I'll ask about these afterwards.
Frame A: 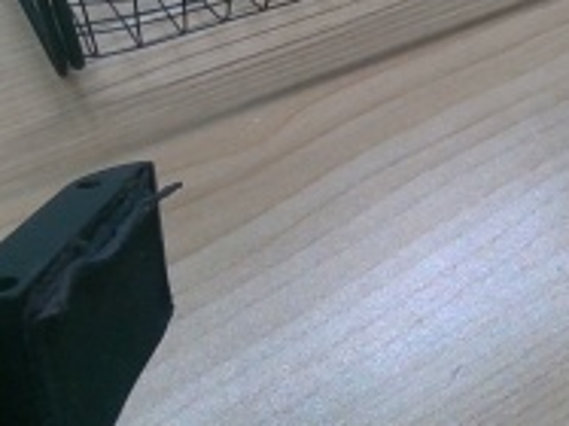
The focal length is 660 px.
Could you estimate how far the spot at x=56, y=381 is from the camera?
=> Its depth is about 7.7 centimetres.
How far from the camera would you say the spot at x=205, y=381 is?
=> The depth is 14.6 centimetres.
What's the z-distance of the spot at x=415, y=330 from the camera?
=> 15.1 centimetres, roughly.
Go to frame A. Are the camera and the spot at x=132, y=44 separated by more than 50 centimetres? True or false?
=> False.
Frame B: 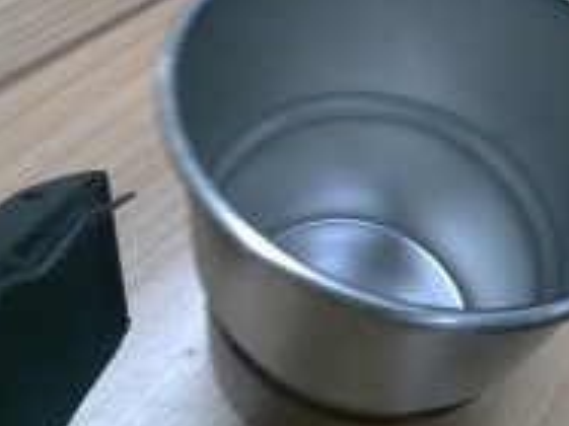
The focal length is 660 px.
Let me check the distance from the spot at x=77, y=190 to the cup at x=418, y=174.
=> My estimate is 7.9 centimetres.
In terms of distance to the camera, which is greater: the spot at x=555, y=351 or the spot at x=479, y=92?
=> The more distant is the spot at x=555, y=351.
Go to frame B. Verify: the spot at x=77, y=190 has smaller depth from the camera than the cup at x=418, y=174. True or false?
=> True.
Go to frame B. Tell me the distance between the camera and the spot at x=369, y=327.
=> Its depth is about 8.1 centimetres.
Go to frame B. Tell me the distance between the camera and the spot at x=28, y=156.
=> Around 18.8 centimetres.
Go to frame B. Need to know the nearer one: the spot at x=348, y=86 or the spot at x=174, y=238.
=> The spot at x=348, y=86.
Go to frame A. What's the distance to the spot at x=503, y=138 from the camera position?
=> Around 18.5 centimetres.
